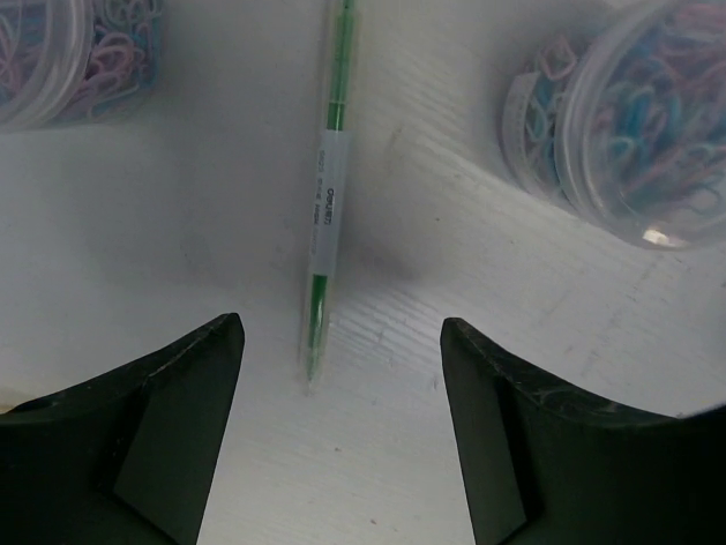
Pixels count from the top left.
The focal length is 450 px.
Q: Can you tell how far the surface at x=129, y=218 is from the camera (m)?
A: 0.154
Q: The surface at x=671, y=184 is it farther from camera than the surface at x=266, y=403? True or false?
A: false
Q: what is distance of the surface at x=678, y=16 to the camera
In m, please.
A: 0.097
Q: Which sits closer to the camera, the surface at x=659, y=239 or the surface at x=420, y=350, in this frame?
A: surface at x=659, y=239
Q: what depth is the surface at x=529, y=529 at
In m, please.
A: 0.076
